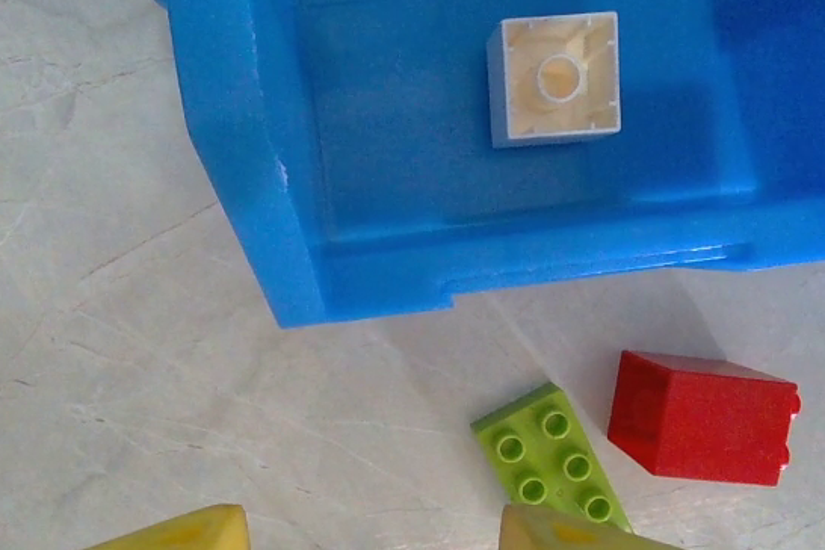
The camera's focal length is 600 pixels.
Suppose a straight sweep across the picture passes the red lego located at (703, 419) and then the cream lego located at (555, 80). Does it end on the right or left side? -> Left
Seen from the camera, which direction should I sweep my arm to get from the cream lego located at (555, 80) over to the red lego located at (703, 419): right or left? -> Right
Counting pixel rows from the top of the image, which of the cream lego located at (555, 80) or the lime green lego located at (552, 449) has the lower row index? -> The cream lego
